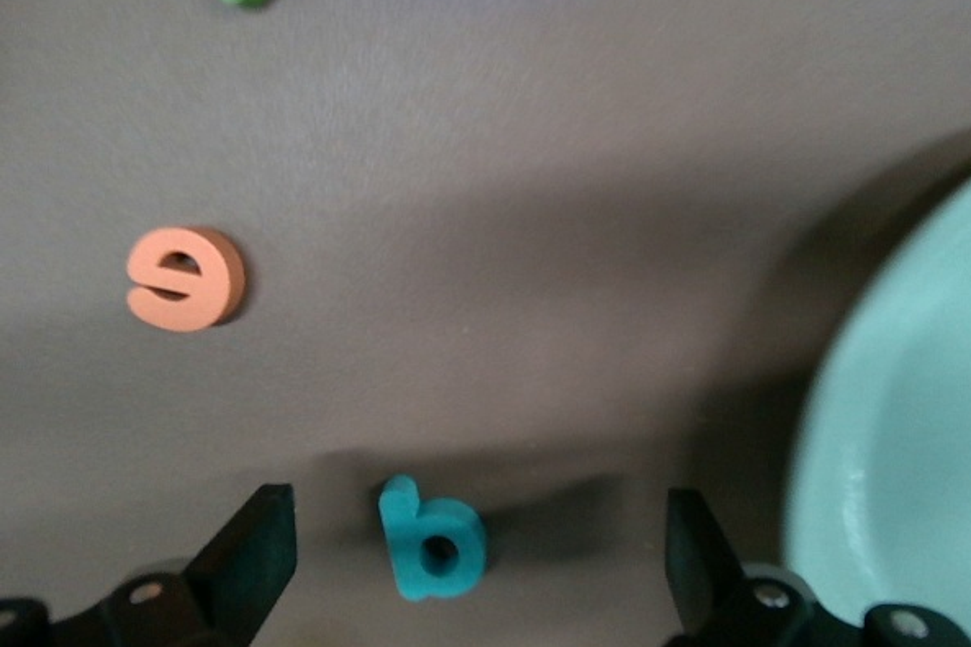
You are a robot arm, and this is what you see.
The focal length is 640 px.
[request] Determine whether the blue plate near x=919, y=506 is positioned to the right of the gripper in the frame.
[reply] Yep
